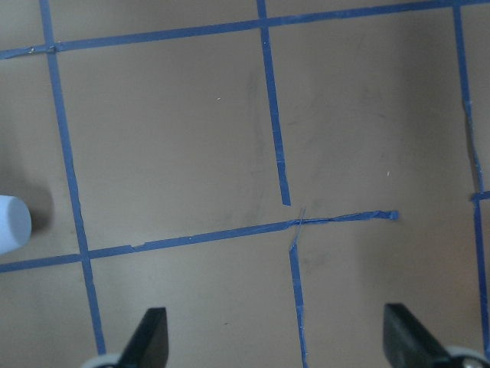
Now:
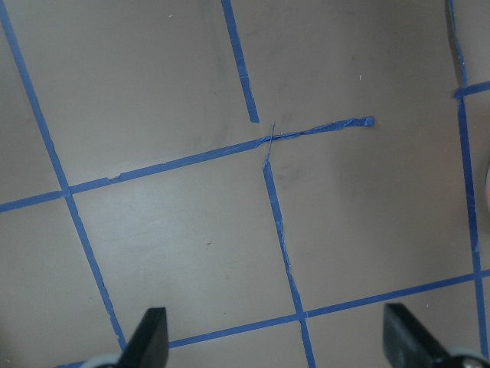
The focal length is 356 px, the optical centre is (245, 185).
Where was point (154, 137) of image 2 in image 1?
[185, 209]
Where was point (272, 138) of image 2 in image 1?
[301, 221]
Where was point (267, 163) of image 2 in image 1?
[294, 246]
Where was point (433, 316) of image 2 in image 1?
out of view
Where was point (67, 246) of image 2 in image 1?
[74, 314]
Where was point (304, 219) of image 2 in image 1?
[324, 306]
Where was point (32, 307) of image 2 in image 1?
out of view
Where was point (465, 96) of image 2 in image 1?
[480, 201]
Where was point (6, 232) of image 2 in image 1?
[9, 293]
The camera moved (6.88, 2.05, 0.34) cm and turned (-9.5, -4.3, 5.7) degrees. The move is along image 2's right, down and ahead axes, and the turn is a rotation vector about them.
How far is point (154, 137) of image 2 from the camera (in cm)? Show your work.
Match in image 1: (185, 209)
Lens distortion: small
Corrected for the turn = (185, 209) rotated by (9.5, 4.3, -5.7) degrees = (212, 154)
Parallax in x = 212 − 154 = 58 px
Pixels from centre = 212 − 245 = -33 px
Depth = (focal length × move right − pixels from centre × move ahead) ÷ parallax = (356 × 6.88 − (-33) × 0.34) ÷ 58 = (2449.28 − (-11.22)) ÷ 58 = 2460.5 ÷ 58 = 42.4 cm
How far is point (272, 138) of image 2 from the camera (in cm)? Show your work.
Match in image 1: (301, 221)
Lens distortion: small
Corrected for the turn = (301, 221) rotated by (9.5, 4.3, -5.7) degrees = (329, 155)
Parallax in x = 329 − 272 = 57 px
Pixels from centre = 329 − 245 = 84 px
Depth = (focal length × move right − pixels from centre × move ahead) ÷ parallax = (356 × 6.88 − 84 × 0.34) ÷ 57 = (2449.28 − 28.56) ÷ 57 = 2420.72 ÷ 57 = 42.5 cm
